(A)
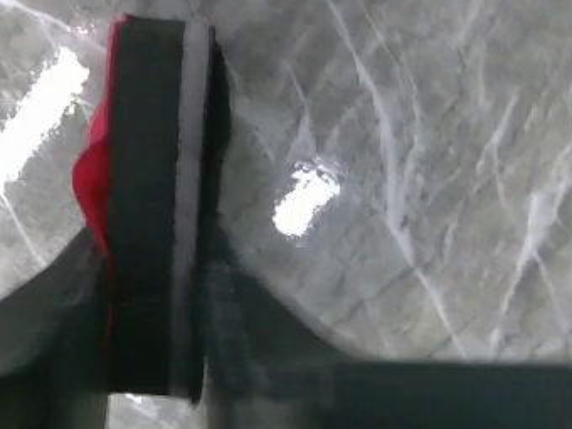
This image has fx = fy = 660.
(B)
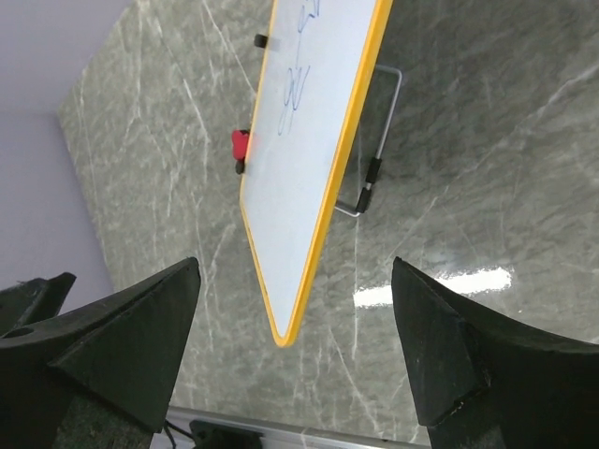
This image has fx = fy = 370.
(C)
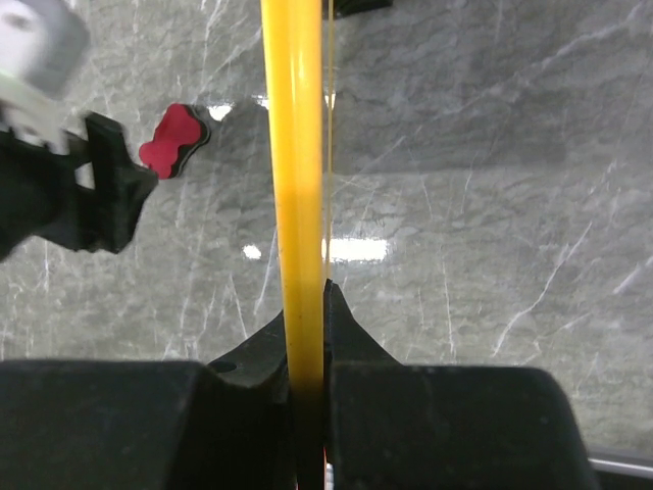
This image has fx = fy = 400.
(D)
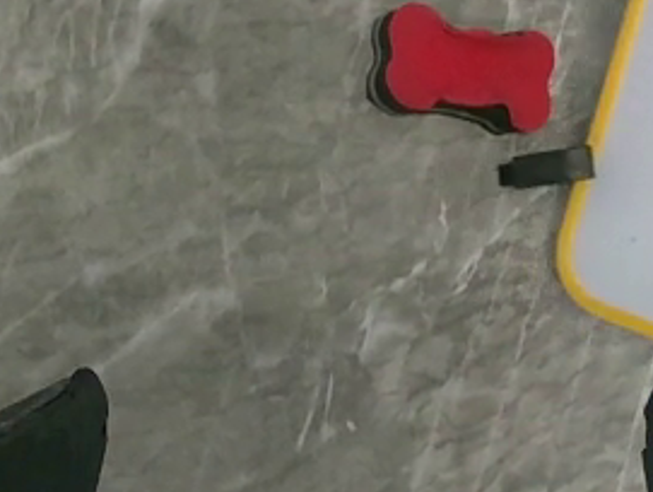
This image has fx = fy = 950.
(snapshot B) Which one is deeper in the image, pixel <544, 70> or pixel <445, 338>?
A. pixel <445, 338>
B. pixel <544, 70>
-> B
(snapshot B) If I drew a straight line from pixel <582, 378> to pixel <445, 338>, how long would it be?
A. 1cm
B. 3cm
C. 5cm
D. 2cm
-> C
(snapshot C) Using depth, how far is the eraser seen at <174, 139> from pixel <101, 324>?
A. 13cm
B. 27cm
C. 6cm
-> B
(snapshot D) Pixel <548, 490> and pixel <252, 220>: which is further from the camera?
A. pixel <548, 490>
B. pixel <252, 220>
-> A
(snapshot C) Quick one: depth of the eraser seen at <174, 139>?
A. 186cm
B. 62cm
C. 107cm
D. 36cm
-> D
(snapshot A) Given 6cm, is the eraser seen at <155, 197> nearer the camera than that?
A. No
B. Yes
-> A
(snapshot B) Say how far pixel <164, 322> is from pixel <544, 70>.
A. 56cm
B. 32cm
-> B
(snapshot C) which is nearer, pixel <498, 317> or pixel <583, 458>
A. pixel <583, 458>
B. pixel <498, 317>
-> A
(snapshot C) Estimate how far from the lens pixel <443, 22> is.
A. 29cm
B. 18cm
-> A
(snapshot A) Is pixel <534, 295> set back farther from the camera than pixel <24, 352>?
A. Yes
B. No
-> A
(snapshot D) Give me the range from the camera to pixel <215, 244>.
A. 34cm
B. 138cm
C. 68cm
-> A
